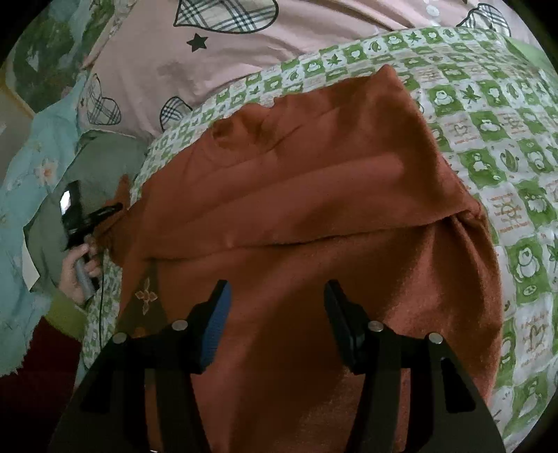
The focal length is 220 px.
closer one (pixel (420, 307), pixel (108, 314))	pixel (420, 307)
depth gap pixel (109, 121) vs pixel (420, 320) (centimetres)	37.9
measured depth of pixel (122, 339) (centimetres)	6.2
farther object (pixel (313, 363) | pixel (336, 223))	pixel (336, 223)
pixel (108, 314) ↔ pixel (313, 363) distance (centimetres)	43.5
